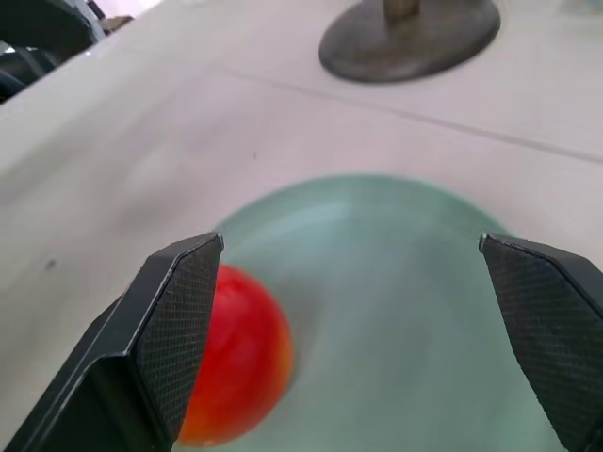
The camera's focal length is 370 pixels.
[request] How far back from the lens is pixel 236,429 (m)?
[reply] Looks like 0.137 m.
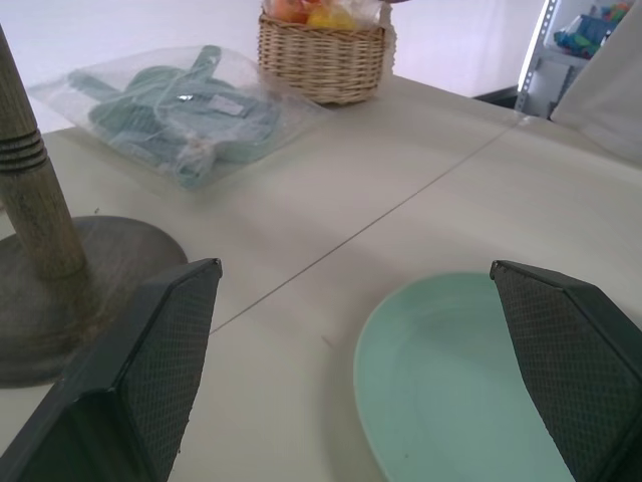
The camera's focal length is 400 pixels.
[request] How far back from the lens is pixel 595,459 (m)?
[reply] Looks like 0.065 m.
